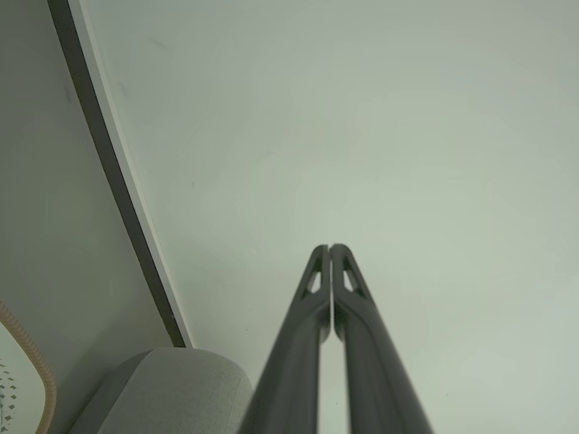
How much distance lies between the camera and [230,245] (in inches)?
30.07

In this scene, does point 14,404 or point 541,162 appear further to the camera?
point 541,162

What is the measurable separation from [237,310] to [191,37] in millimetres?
675

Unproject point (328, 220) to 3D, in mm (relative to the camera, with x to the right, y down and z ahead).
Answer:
(93, 8, 694)

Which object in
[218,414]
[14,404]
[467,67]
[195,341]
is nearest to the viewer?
[14,404]

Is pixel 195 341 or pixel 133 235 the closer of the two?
pixel 133 235

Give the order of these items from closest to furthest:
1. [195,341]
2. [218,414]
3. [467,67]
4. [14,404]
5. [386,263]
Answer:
[14,404], [467,67], [218,414], [386,263], [195,341]

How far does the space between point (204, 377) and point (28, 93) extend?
627 millimetres

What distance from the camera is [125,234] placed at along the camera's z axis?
0.77 metres

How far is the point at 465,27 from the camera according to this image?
0.48 metres

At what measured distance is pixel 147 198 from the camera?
2.396 ft

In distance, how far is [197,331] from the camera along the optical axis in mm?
932

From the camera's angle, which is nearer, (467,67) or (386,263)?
(467,67)

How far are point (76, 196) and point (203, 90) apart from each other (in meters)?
0.34

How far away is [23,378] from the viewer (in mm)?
398

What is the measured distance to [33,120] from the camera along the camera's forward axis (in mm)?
548

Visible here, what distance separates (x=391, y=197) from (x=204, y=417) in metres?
0.59

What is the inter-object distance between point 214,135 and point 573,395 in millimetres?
1441

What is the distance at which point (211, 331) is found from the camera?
0.93 meters

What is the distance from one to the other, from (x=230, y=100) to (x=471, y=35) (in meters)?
0.46

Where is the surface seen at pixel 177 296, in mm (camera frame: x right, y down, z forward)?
(-321, 229, 872)

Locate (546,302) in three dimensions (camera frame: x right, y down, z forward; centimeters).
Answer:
(70.7, 23.7, 71.0)

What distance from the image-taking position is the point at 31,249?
54.3cm
